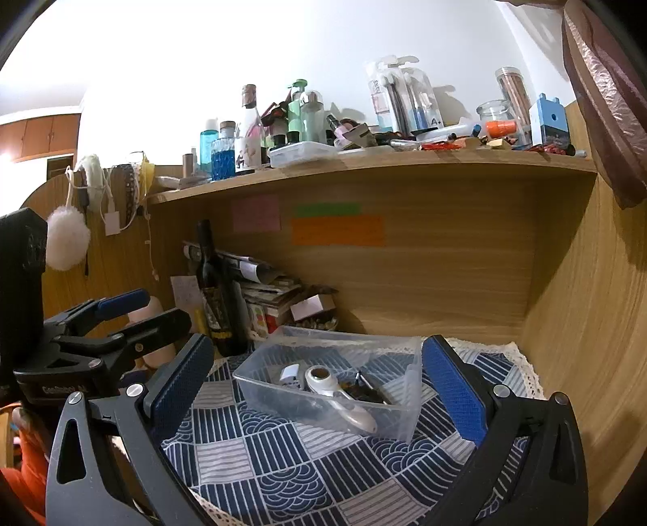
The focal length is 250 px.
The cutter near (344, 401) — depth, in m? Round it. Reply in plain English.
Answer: Roughly 0.26 m.
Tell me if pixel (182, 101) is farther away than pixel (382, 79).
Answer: Yes.
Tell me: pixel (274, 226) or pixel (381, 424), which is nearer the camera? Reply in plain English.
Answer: Pixel (381, 424).
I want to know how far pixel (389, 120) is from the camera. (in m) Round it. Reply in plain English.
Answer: Estimated at 0.37 m.
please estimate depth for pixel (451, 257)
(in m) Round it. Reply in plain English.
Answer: Somewhere near 0.43 m.
